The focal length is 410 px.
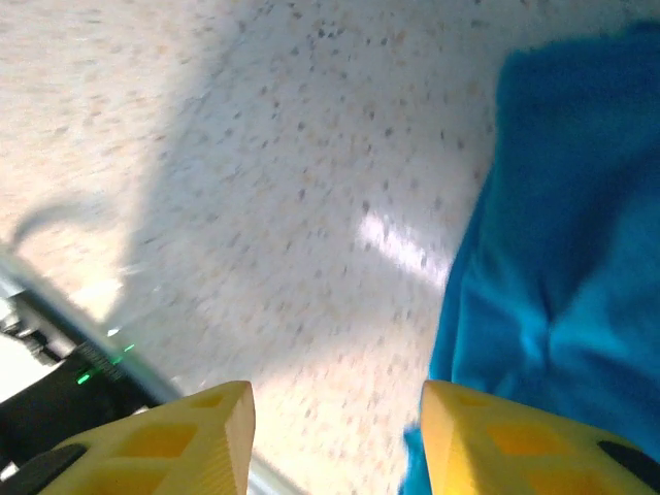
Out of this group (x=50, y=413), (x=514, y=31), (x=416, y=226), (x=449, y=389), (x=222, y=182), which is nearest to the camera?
(x=449, y=389)

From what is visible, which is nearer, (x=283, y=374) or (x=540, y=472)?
(x=540, y=472)

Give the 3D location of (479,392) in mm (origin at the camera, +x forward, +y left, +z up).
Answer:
(82, -30, -29)

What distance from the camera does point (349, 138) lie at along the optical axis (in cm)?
14.5

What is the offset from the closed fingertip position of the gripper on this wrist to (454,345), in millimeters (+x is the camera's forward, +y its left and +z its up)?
(33, -37, 5)

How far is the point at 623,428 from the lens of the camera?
0.334ft

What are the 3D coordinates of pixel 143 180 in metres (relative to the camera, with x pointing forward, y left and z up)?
(0.206, 0.096, 0.036)

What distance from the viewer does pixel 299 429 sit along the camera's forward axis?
0.23 metres

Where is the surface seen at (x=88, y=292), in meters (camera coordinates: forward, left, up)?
(0.282, 0.171, -0.029)

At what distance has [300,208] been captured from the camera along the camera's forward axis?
0.17m

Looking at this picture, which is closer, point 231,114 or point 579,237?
point 579,237

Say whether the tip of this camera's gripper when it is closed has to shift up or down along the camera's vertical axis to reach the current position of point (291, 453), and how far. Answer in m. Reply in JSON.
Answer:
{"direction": "down", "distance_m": 0.086}

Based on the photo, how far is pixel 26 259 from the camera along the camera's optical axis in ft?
1.01

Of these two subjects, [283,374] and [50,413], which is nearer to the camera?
[283,374]

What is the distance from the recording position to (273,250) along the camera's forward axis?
0.18 m

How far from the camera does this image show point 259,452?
25.6 cm

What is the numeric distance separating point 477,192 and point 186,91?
126mm

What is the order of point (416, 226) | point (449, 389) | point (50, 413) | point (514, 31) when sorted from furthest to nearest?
1. point (50, 413)
2. point (416, 226)
3. point (514, 31)
4. point (449, 389)

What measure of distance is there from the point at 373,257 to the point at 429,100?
0.06 meters

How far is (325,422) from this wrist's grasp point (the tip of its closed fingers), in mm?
133

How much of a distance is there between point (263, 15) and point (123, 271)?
0.586ft

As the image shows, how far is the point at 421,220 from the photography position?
5.66 inches

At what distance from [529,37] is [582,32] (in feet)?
0.04

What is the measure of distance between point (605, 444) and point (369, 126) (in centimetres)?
11.1

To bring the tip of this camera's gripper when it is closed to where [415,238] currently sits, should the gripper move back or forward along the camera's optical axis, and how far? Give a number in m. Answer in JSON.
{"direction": "forward", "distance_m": 0.055}

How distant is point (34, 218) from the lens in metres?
0.28

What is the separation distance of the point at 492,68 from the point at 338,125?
0.174 feet
